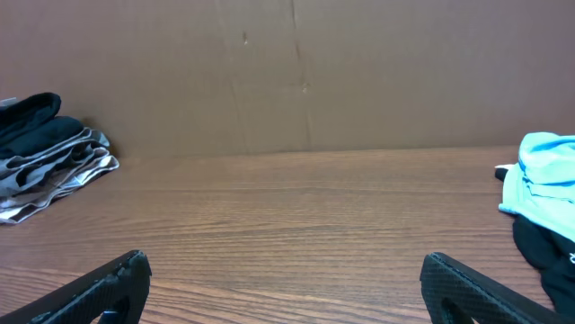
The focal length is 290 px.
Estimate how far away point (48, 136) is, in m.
0.594
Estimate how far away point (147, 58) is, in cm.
61.8
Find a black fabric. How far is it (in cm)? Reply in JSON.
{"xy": [63, 127], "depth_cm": 61.7}
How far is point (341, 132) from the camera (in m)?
0.620
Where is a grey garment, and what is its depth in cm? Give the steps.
Position in the image: (68, 180)
Edge pixels: (50, 177), (62, 197)
Size in pixels = sqrt((62 - 50)**2 + (197 - 177)**2) = 23 px
Real size ~ 4.7 cm
Depth = focal length * real size / size in pixels = 290 * 4.7 / 23 = 59.3 cm
